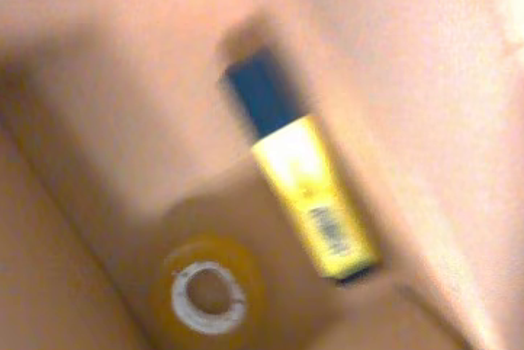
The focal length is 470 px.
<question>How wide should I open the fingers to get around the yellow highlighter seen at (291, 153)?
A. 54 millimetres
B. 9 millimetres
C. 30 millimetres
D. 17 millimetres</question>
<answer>C</answer>
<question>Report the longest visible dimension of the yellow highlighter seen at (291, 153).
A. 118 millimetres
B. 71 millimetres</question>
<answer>A</answer>
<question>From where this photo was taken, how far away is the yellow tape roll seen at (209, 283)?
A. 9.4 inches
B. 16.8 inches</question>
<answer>A</answer>
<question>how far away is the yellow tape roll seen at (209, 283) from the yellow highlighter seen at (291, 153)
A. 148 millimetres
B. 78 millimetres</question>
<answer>B</answer>
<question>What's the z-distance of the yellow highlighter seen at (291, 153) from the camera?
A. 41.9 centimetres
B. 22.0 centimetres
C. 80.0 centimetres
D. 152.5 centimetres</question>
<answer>B</answer>
